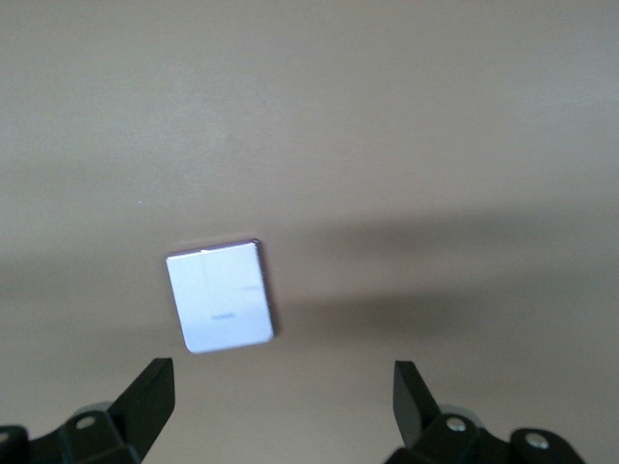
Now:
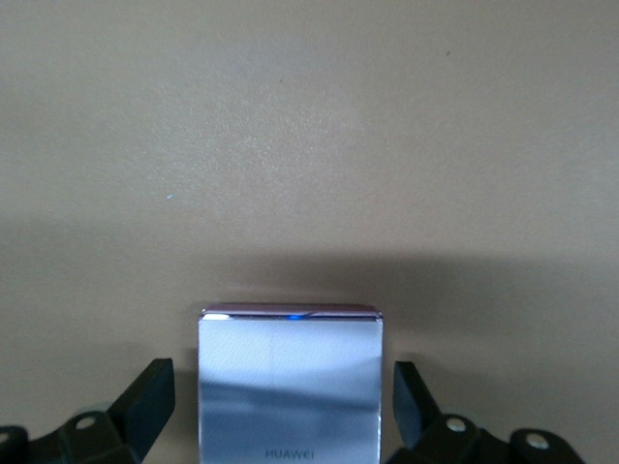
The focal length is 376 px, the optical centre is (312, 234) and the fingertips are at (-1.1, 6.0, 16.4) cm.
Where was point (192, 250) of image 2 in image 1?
[160, 234]
